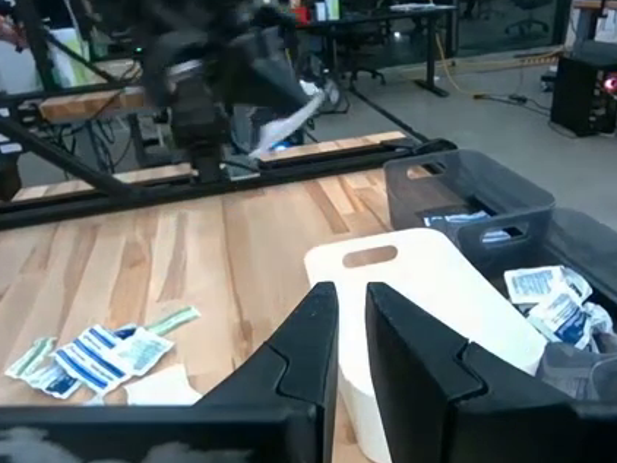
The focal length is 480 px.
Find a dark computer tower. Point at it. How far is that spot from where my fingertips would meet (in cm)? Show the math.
Where the fingertips would meet: at (363, 309), depth ≈ 10.9 cm
Dark computer tower: at (589, 81), depth ≈ 293.4 cm
Forward = object depth - fingertip depth = 293.4 - 10.9 = 282.5 cm
Right of the fingertips ≈ 169.2 cm
Down from the fingertips ≈ -94.1 cm
Straight-line distance = √(forward² + right² + down²) = √(282.5² + 169.2² + (-94.1)²) = 342.5 cm
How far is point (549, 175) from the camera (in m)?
2.615
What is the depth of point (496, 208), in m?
0.605
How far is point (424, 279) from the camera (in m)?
0.441
